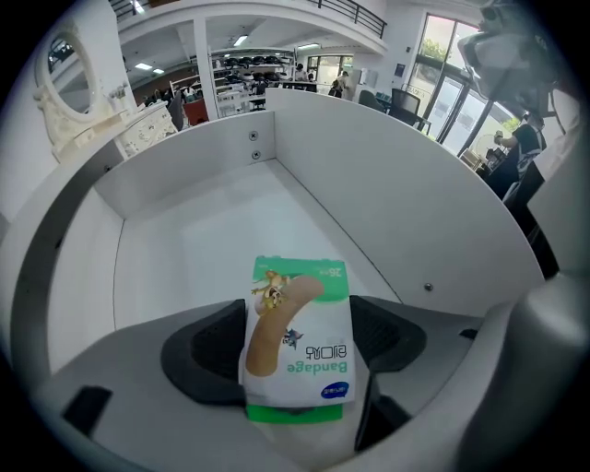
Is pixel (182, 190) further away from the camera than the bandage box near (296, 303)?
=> Yes
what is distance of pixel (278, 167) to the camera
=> 21.1 centimetres
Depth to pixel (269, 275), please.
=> 10.0 centimetres
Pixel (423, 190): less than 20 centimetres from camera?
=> Yes
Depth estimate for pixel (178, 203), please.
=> 16.4 centimetres
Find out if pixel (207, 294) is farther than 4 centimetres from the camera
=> Yes
